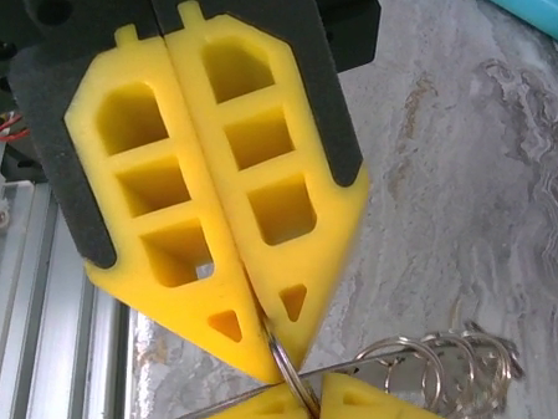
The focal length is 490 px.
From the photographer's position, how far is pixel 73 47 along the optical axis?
0.086m

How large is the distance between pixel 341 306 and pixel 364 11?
185 mm

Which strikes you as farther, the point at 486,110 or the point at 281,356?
the point at 486,110

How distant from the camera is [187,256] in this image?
0.309 feet

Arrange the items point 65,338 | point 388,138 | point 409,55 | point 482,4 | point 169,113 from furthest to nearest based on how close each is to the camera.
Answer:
point 482,4, point 409,55, point 388,138, point 65,338, point 169,113

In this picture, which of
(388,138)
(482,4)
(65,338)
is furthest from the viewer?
(482,4)

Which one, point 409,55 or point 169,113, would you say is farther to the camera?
point 409,55

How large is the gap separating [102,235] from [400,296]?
0.223 meters

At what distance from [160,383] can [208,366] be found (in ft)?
0.085

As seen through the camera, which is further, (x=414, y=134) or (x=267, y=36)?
(x=414, y=134)

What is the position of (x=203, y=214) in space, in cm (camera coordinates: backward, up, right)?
(-8.3, -0.1, -1.3)

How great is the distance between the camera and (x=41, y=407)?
0.845 feet

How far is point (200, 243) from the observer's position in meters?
0.091

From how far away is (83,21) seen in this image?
0.088 m

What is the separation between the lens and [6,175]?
13.32 inches

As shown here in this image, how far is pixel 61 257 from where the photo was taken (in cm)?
30.7

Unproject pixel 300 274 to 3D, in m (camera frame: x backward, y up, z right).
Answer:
(-0.084, -0.011, 0.004)

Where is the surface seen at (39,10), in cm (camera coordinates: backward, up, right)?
(-9.1, 3.6, -4.3)

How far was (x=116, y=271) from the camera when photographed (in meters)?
0.084

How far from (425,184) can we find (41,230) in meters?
0.250

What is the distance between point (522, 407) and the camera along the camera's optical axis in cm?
24.0

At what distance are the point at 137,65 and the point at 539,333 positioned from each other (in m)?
0.262

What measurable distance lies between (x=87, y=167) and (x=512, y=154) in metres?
0.315
